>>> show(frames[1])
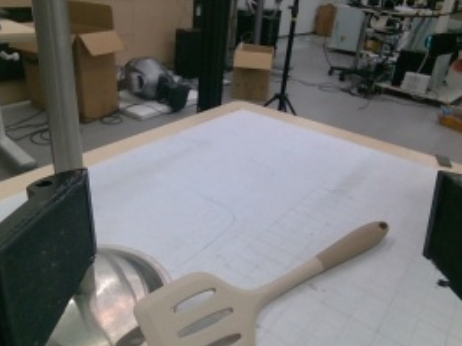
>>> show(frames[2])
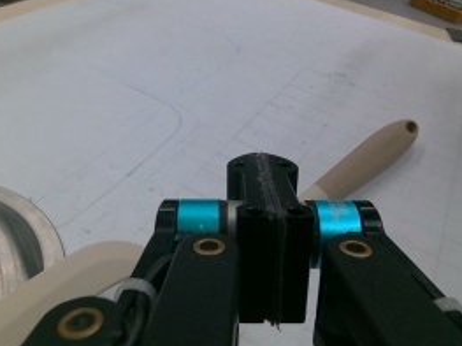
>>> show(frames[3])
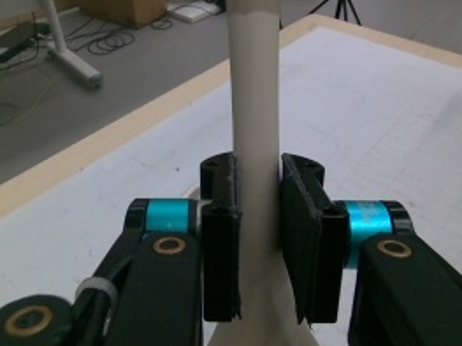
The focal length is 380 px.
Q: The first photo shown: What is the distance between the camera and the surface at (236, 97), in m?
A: 3.04 m.
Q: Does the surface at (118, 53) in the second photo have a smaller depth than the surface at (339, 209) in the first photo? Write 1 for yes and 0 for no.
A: 1
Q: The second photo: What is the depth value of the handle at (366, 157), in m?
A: 0.24 m.
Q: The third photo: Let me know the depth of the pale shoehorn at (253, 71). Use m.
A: 0.09 m.
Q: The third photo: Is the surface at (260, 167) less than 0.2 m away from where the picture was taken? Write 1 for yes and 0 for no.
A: 1
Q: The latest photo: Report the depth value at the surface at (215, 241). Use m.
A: 0.08 m.
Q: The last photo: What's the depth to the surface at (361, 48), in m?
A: 0.75 m.
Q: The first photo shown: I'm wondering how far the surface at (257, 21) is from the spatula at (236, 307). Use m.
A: 3.49 m.
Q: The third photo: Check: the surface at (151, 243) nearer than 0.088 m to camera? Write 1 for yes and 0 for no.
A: 1
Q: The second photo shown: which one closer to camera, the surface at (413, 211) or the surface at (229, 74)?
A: The surface at (413, 211).
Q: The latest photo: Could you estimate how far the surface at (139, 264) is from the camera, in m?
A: 0.06 m.
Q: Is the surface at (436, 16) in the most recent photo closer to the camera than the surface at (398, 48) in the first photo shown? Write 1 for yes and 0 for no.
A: 1
